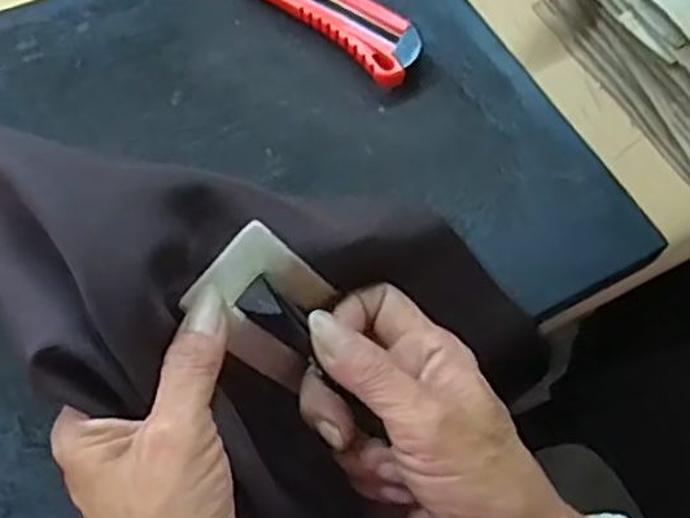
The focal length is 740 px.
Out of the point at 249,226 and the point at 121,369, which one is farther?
the point at 249,226

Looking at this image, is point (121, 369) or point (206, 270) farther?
point (206, 270)

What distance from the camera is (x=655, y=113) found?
447 millimetres

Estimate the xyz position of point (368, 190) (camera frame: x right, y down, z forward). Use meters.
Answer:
(0.012, -0.036, 0.386)

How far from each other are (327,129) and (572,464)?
0.41m

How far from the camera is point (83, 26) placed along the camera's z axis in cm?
41.1

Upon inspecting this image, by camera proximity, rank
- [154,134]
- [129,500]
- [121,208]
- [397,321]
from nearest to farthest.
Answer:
[129,500]
[121,208]
[397,321]
[154,134]

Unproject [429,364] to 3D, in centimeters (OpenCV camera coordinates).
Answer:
(3.0, 3.8, 27.0)

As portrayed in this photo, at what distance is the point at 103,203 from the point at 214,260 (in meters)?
0.04

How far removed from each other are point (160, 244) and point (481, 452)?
0.414 ft

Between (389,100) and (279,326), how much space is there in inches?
7.54

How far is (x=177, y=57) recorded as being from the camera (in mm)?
405

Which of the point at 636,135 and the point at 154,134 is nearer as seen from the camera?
the point at 154,134

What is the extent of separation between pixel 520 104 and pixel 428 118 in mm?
53

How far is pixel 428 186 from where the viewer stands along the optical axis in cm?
39.4

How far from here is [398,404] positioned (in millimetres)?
245

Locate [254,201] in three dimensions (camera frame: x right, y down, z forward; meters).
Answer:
(-0.033, -0.021, 0.266)

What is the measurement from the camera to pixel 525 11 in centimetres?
48.8

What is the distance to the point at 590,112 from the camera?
458 mm

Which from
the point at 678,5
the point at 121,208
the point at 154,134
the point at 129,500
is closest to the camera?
the point at 129,500

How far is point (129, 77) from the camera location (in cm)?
39.8

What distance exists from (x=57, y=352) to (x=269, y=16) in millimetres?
269

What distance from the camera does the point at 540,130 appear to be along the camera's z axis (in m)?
0.41
